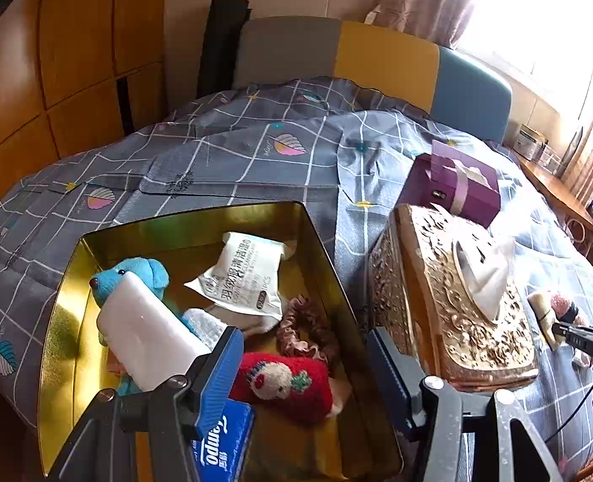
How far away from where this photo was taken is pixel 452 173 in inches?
8.86

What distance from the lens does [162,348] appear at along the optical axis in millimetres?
146

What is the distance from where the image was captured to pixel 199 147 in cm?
43.7

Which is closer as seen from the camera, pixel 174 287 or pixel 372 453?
pixel 372 453

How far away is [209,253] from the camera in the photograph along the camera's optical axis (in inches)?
11.70

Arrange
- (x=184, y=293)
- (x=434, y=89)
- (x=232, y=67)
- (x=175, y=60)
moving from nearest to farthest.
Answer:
(x=184, y=293) < (x=434, y=89) < (x=232, y=67) < (x=175, y=60)

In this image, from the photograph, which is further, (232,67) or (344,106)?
(232,67)

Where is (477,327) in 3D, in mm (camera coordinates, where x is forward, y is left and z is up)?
(128, -114, -52)

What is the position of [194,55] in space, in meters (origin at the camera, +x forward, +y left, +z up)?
(1.010, 0.530, 0.970)

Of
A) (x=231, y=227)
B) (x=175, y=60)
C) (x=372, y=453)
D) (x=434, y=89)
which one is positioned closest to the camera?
(x=372, y=453)

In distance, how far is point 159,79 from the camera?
1.01 metres

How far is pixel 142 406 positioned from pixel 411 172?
0.32 m

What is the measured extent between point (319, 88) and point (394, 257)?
2.476 ft

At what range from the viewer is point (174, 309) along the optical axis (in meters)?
0.24

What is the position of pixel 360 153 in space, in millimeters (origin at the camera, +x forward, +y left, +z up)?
(527, -137, 191)

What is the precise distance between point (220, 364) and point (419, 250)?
0.16 meters

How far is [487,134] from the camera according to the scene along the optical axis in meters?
0.80

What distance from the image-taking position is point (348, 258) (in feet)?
1.00

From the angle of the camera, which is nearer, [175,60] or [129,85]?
[129,85]

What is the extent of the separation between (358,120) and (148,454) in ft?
2.31

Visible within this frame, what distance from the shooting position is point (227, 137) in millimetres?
459

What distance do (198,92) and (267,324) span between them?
3.756 feet

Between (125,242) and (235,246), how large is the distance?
0.498 ft
